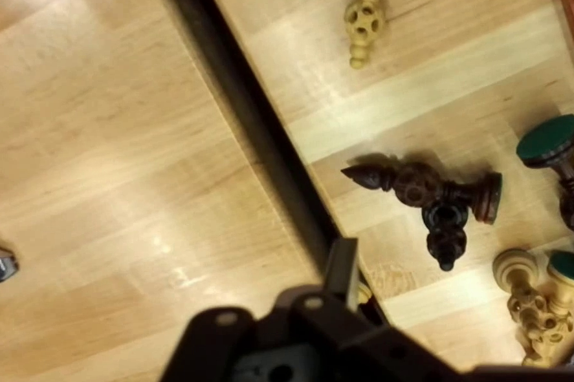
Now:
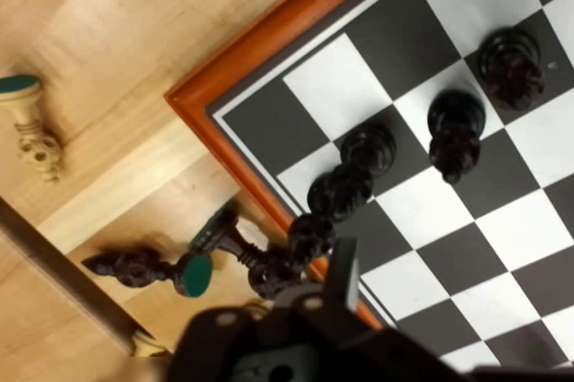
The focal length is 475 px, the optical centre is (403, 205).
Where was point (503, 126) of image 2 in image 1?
out of view
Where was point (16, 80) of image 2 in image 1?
out of view
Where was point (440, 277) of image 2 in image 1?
out of view
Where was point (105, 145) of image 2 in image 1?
[433, 32]
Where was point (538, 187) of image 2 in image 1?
out of view
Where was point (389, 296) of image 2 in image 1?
out of view
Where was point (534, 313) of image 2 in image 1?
out of view
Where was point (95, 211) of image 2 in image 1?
[377, 112]
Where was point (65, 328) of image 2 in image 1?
[258, 260]
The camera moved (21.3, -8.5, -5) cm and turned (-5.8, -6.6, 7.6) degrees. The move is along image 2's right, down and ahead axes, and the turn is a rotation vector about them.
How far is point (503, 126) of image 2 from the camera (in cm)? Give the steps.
Match in image 1: out of view, so can't triangulate
Estimated depth: about 23.3 cm
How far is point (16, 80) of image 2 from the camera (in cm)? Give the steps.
Match in image 1: out of view, so can't triangulate
Estimated depth: about 26.7 cm
